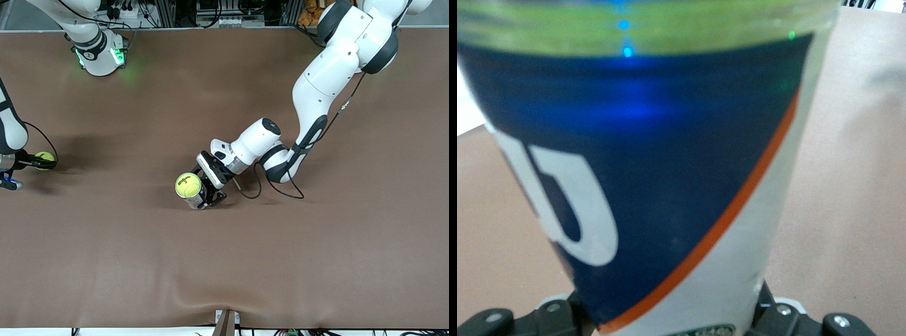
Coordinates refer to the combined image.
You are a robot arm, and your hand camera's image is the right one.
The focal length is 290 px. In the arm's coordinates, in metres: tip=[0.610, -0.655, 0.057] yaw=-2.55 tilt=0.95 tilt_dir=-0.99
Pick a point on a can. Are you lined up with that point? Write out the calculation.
Can: pixel (663, 184)
Spot straight below the gripper: (681, 329)
Gap right in the picture ≈ 0.004 m
Gap up in the picture ≈ -0.042 m (as if seen from straight overhead; perspective puts the point's pixel above the landing spot)
Picture right, in the arm's axes = (cos(yaw), sin(yaw)) = (cos(-2.55), sin(-2.55)) = (-0.830, -0.558)
Picture up, in the arm's axes = (-sin(yaw), cos(yaw)) = (0.558, -0.830)
Move = gap right × picture right + gap up × picture up = 0.004 × (-0.830, -0.558) + (-0.042) × (0.558, -0.830) = (-0.027, 0.033) m
Goal = tip + move = (0.610, -0.655) + (-0.027, 0.033) = (0.583, -0.622) m
Distance to move = √((-0.027)² + 0.033²) = 0.043 m
Lined up (within 0.02 m)? 0.043 ≥ 0.02, so no
